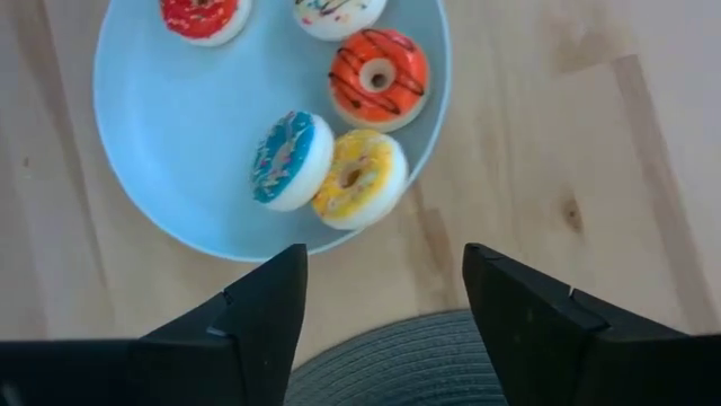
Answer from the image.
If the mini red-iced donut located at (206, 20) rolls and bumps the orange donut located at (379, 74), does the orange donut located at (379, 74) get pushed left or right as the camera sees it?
Right

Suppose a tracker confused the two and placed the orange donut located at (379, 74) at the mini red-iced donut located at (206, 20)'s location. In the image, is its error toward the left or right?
Left

